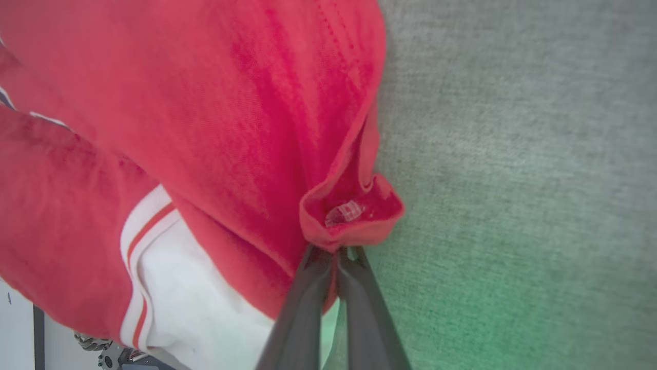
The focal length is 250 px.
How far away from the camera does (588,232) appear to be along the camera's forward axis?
0.075 meters

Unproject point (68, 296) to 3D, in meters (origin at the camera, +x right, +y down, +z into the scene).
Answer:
(-0.143, 0.062, 0.134)

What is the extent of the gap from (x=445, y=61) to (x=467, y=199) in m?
0.046

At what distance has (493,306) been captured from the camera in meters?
0.087

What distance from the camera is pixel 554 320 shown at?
0.081 m

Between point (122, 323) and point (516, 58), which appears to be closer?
point (516, 58)

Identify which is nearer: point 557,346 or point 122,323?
point 557,346

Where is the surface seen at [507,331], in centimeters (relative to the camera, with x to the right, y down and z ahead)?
(6.3, 5.1, 8.6)

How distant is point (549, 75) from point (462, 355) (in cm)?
9.9

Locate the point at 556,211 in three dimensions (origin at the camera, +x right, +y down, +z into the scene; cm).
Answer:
(7.2, 0.8, 7.7)

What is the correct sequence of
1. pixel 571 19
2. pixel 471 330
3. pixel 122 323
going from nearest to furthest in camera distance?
pixel 571 19 < pixel 471 330 < pixel 122 323

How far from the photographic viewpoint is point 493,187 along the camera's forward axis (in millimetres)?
83

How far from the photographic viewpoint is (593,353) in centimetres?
7.8

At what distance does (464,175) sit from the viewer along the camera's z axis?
8.6 centimetres

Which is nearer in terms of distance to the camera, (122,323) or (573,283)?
(573,283)

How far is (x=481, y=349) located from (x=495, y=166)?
0.066 m

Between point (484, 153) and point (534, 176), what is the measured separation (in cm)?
1.6

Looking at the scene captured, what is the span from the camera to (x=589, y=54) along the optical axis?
69 mm

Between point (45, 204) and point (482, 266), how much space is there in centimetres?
22.0

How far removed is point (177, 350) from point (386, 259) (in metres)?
0.116

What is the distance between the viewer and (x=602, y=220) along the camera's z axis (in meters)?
0.073

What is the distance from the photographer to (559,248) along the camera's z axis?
0.078 meters

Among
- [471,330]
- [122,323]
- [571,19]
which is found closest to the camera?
[571,19]
